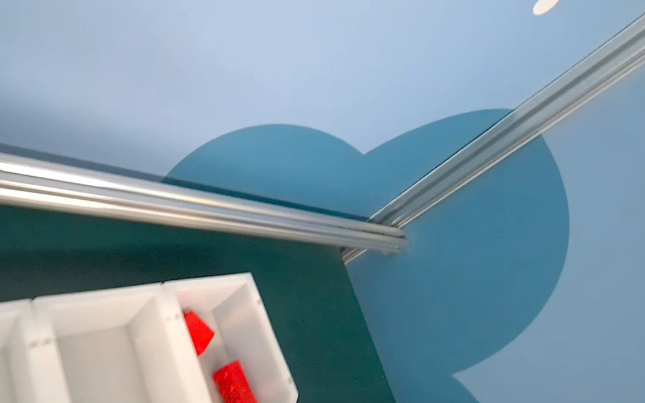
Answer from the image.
Need depth of the surface at (260, 331) from the camera.
A. 423 millimeters
B. 916 millimeters
C. 91 millimeters
D. 196 millimeters
A
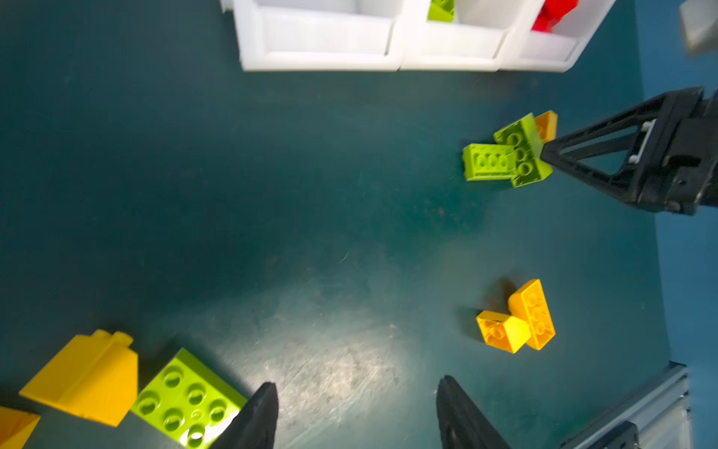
Need depth of the surface at (544, 241) from the camera.
A. 308 millimeters
B. 2505 millimeters
C. 620 millimeters
D. 1246 millimeters
A
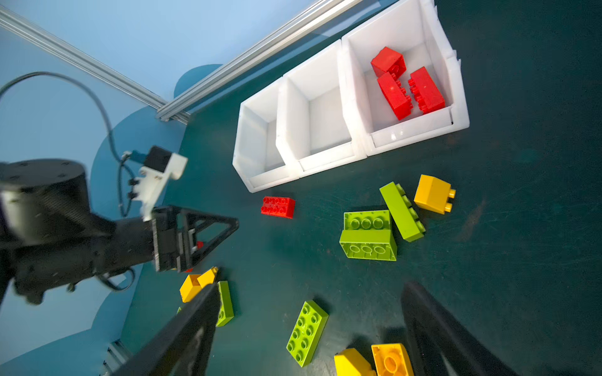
Need depth of the surface at (437, 172) from the camera.
A. 270 millimeters
B. 61 millimeters
C. 29 millimeters
D. 128 millimeters
A
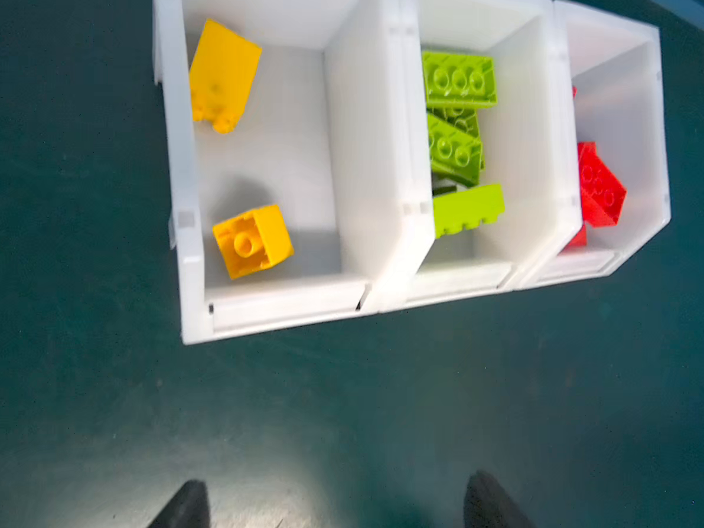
Need depth of the surface at (100, 502) from the camera.
A. 427 millimeters
B. 838 millimeters
C. 218 millimeters
D. 1644 millimeters
C
